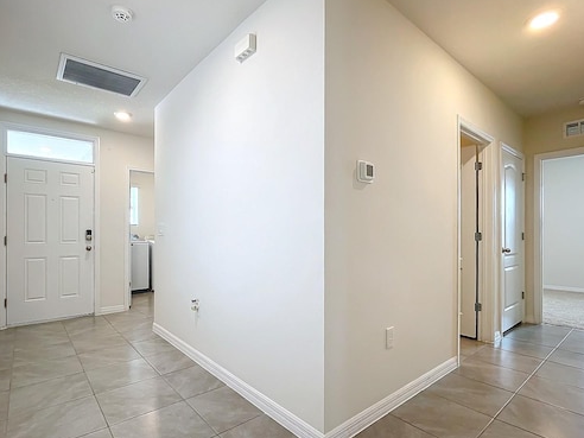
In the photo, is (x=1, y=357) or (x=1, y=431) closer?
(x=1, y=431)

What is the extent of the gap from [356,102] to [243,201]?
93cm

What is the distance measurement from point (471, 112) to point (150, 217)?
237 inches

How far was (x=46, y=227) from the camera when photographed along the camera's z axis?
13.1 feet

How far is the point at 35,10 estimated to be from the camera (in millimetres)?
2148

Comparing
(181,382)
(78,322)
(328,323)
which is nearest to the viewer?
(328,323)

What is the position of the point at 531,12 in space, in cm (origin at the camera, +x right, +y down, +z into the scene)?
(154, -133, 231)

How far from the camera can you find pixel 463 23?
2384 mm

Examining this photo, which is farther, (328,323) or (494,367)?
(494,367)

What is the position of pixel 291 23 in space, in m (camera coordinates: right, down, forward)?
(-0.01, -1.11, 1.95)

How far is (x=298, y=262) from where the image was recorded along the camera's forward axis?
1823mm

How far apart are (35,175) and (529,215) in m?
6.11

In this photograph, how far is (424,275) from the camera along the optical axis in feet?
7.93

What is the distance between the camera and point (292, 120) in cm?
190

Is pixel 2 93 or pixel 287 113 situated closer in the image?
pixel 287 113

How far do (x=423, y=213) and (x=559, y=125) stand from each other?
9.75 feet

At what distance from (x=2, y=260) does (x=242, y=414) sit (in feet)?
11.9

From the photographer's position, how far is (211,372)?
8.26ft

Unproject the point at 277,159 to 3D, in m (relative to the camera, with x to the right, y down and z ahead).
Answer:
(-0.10, -0.35, 1.99)

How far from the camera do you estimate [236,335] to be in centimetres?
229

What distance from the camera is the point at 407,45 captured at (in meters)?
2.33

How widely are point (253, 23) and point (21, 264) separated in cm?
387

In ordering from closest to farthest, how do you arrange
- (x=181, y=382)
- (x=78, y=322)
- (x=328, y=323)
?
(x=328, y=323) → (x=181, y=382) → (x=78, y=322)
